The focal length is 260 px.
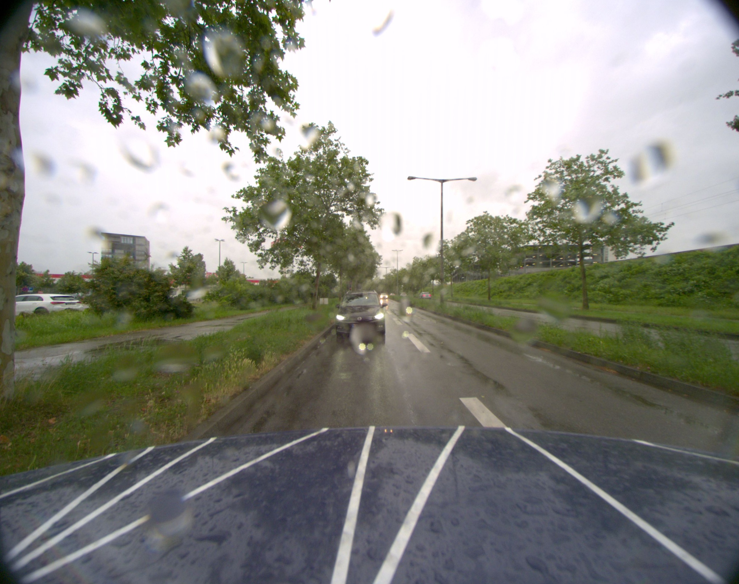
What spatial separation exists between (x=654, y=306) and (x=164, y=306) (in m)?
37.2

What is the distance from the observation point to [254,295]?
25998 millimetres

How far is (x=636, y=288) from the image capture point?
26569 mm

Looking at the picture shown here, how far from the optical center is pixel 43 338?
9109 millimetres

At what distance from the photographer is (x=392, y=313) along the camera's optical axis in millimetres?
19929

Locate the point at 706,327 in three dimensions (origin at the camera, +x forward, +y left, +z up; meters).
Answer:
(10.35, -13.42, -1.42)

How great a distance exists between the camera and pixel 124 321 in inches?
483

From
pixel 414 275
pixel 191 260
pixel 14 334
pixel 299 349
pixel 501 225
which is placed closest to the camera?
pixel 299 349

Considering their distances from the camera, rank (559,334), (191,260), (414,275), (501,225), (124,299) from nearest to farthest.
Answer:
1. (559,334)
2. (124,299)
3. (191,260)
4. (501,225)
5. (414,275)

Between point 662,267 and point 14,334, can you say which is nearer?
point 14,334

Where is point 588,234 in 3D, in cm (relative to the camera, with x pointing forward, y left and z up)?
(1766, -1475, 384)

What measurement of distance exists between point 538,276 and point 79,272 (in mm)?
90865

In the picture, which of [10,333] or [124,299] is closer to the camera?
[10,333]

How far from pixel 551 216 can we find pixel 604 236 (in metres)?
4.63

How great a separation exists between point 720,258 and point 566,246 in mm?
15089

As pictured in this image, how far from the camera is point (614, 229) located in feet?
54.7

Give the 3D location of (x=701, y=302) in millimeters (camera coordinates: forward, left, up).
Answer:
(20272, -25783, -805)

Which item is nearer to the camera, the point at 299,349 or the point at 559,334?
the point at 299,349

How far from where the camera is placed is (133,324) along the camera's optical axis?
1248 centimetres

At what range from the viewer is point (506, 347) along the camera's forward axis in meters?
7.62

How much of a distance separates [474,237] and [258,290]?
2681 centimetres

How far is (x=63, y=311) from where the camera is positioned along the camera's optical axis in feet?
50.8

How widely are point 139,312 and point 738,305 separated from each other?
36.9 meters
